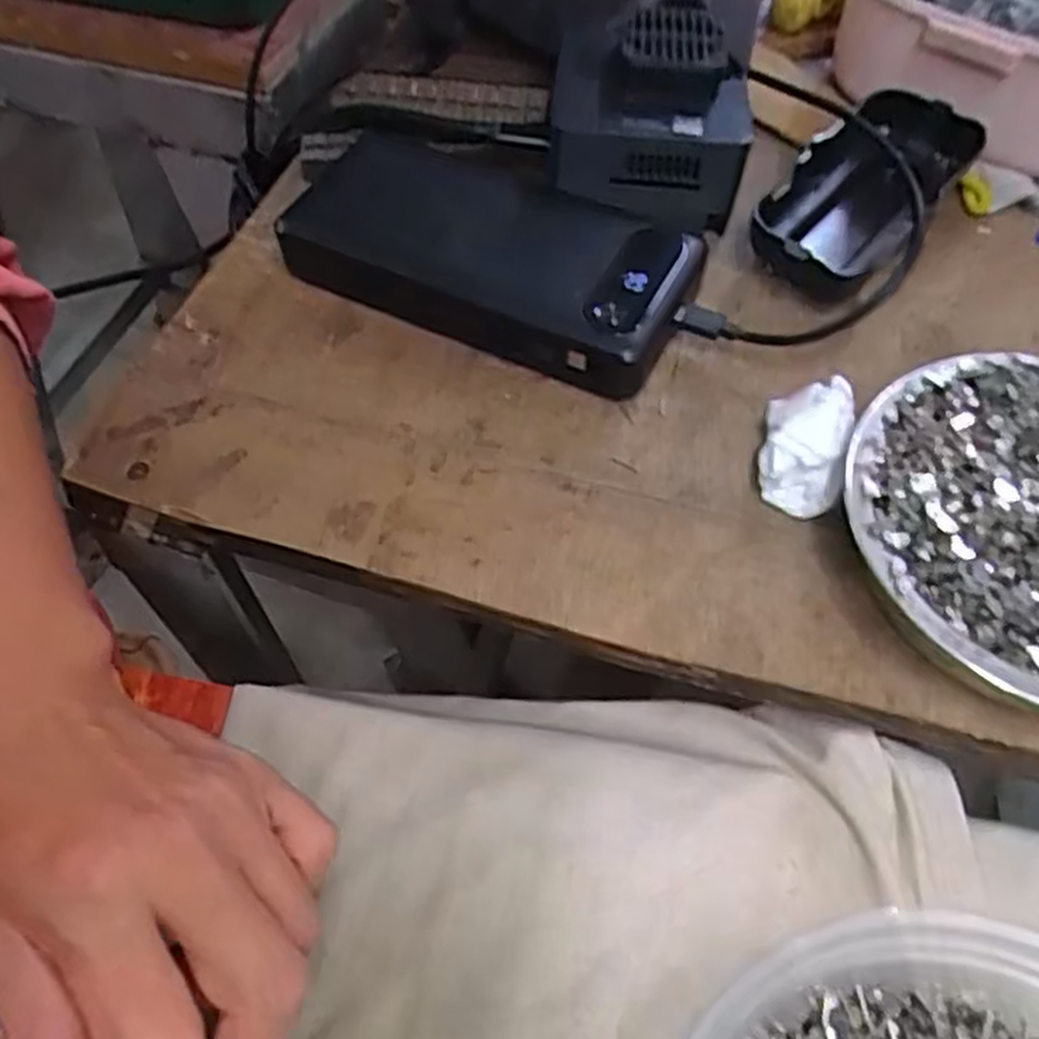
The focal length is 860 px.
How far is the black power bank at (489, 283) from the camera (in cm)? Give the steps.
Edges: (306, 188), (674, 324)
Actual size ≈ 14.8 cm
Size in the image = sqrt((674 - 306)^2 + (324 - 188)^2) = 392 px
Distance from the camera = focal length * actual size / size in the image = 860 * 14.8 / 392 = 32.5 cm
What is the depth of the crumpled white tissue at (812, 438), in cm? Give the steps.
Edges: (835, 374), (805, 520)
Actual size ≈ 4.8 cm
Size in the image = sqrt((835 - 805)^2 + (520 - 374)^2) = 149 px
Distance from the camera = focal length * actual size / size in the image = 860 * 4.8 / 149 = 27.7 cm
